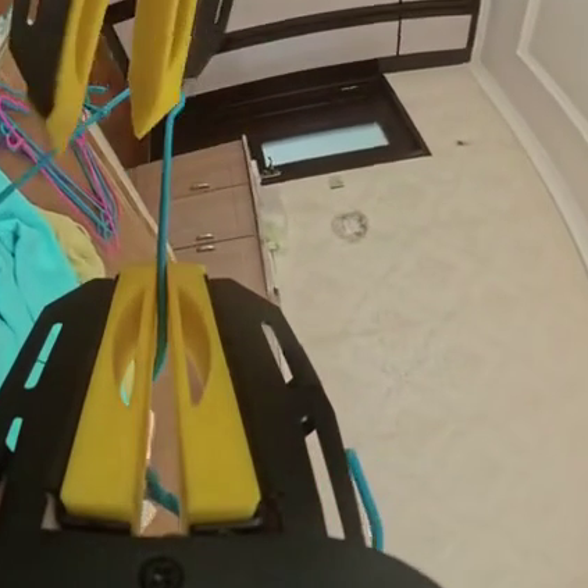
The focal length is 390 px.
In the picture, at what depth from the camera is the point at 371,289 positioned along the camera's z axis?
8.480ft

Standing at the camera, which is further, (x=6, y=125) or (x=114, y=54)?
(x=114, y=54)

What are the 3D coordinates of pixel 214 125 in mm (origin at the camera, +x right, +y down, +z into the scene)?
(-638, -1493, 3249)

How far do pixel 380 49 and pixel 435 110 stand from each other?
2.302 ft

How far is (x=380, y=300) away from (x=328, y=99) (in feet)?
6.229

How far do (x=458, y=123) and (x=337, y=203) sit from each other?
1379mm

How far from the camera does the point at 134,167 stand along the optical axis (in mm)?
2703

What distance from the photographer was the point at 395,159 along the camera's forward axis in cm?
300.3

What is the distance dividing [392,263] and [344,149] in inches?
41.65

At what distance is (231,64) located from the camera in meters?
2.949

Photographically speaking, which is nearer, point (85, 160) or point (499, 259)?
point (85, 160)

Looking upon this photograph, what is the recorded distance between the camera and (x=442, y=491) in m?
2.094

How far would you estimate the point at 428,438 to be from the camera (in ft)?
7.252

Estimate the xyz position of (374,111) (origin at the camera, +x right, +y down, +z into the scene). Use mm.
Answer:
(769, -1516, 3225)

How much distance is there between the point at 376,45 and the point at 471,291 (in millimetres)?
2154

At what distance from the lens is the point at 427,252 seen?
105.06 inches

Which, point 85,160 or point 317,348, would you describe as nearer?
point 85,160

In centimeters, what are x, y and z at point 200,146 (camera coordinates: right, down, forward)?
(-74.9, -126.9, 316.2)

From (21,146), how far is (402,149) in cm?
299.6

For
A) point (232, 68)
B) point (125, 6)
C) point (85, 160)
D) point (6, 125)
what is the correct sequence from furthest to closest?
point (232, 68)
point (125, 6)
point (85, 160)
point (6, 125)

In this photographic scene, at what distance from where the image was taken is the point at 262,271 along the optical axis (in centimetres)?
220.7

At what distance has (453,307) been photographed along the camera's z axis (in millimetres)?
2509

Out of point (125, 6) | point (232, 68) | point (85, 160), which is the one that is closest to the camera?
point (85, 160)
